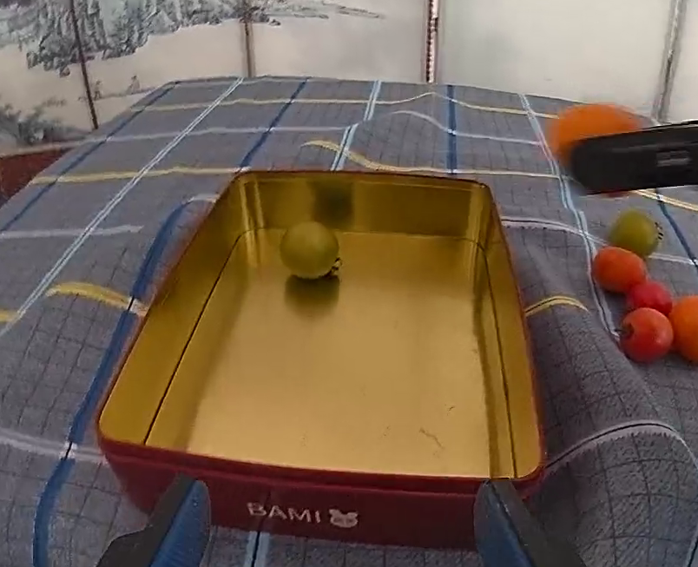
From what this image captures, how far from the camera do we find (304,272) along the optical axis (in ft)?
1.075

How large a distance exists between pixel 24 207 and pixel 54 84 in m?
1.147

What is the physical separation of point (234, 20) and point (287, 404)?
1.192 metres

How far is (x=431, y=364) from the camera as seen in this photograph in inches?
11.21

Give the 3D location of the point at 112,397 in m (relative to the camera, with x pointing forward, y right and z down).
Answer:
(0.201, -0.098, 0.045)

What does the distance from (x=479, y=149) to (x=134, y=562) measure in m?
0.509

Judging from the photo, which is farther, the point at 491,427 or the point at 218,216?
the point at 218,216

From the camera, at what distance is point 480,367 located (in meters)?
0.283

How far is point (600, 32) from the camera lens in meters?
0.897

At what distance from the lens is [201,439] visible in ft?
0.802

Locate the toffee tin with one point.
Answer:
(516, 314)

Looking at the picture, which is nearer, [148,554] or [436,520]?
[148,554]

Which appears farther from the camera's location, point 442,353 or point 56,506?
point 442,353

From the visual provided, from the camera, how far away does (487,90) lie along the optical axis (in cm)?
70.9

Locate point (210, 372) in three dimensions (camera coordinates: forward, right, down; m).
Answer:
(0.280, -0.075, 0.048)

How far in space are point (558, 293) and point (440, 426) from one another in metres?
0.116

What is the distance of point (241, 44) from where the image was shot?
121.9cm

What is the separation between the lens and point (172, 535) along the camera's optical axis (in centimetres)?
8.5
